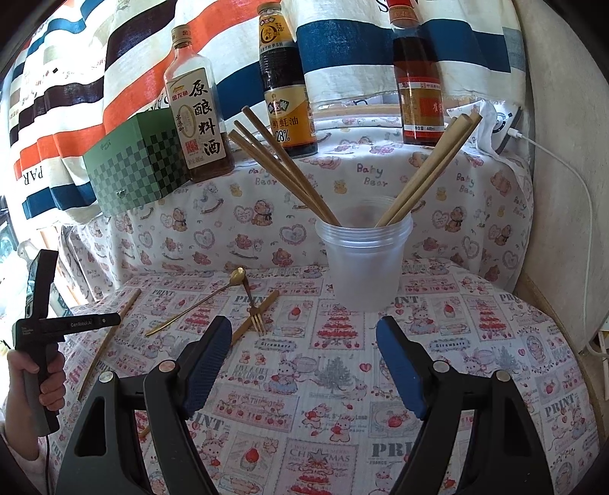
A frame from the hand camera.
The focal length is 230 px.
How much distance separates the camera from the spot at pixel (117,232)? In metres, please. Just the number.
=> 0.347
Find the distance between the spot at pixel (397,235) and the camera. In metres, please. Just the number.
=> 0.194
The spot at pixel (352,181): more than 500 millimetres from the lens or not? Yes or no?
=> No
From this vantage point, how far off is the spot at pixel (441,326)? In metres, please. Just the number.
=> 0.206
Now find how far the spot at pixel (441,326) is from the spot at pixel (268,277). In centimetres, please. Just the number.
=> 23.8
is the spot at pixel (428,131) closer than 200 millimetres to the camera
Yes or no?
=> No
